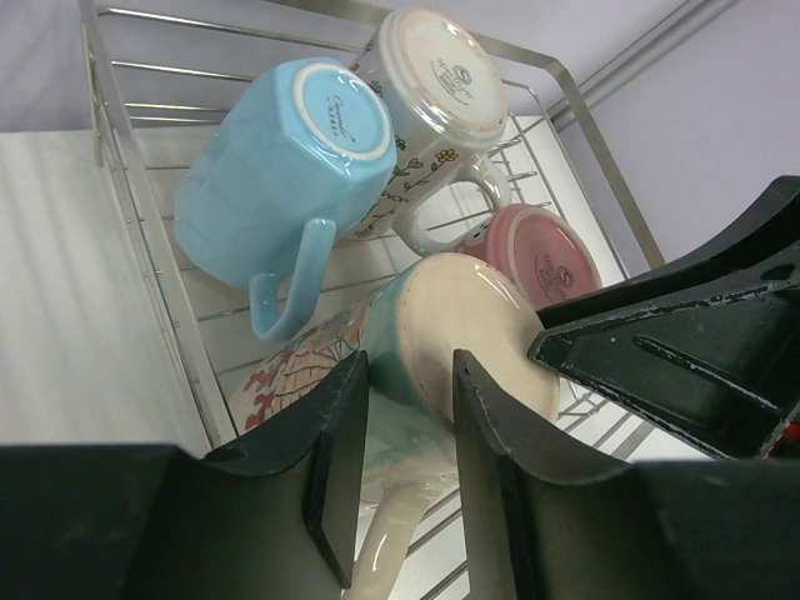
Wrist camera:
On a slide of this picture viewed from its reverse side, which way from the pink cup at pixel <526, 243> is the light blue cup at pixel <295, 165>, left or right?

right

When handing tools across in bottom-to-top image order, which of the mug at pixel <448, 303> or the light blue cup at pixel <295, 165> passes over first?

the mug

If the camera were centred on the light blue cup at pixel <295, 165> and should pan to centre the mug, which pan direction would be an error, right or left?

left

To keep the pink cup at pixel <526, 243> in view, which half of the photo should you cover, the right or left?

left

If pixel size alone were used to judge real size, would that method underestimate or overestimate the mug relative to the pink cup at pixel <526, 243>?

overestimate

